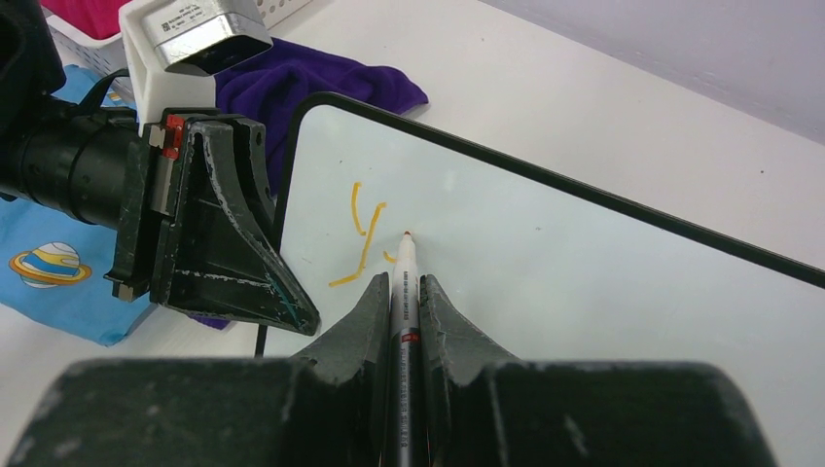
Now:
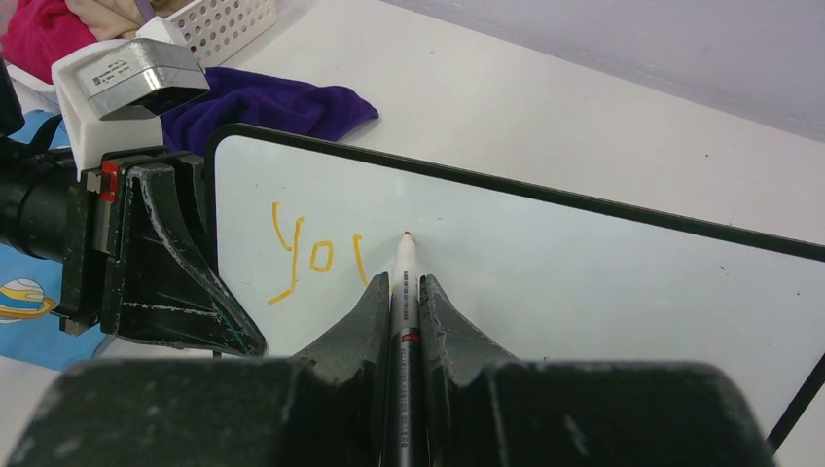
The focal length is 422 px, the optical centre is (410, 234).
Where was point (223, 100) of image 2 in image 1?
[273, 71]
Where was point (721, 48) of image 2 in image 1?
[790, 60]
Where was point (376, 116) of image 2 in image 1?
[425, 101]
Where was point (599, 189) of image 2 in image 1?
[651, 197]
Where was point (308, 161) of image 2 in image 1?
[408, 146]
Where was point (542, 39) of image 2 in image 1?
[597, 36]
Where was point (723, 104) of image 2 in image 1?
[780, 119]
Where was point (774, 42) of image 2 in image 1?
out of view
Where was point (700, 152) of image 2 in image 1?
[755, 167]
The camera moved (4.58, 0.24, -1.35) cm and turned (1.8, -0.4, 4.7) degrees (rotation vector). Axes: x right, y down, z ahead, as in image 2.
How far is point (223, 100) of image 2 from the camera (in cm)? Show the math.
In image 1: (273, 71)
Lens distortion: small
Corrected for the turn = (273, 71) rotated by (-1.8, 0.4, -4.7) degrees = (266, 98)
Parallax in x = 266 - 223 = 43 px
Pixels from centre = 266 - 410 = -144 px
Depth = (focal length * move right - pixels from centre * move ahead) / parallax = (422 * 4.58 - (-144) * (-1.35)) / 43 = (1932.76 - 194.4) / 43 = 1738.36 / 43 = 40.4 cm
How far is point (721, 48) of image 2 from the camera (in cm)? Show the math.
In image 1: (790, 60)
Lens distortion: small
Corrected for the turn = (790, 60) rotated by (-1.8, 0.4, -4.7) degrees = (775, 44)
Parallax in x = 775 - 721 = 54 px
Pixels from centre = 775 - 410 = 365 px
Depth = (focal length * move right - pixels from centre * move ahead) / parallax = (422 * 4.58 - 365 * (-1.35)) / 54 = (1932.76 - (-492.75)) / 54 = 2425.51 / 54 = 44.9 cm
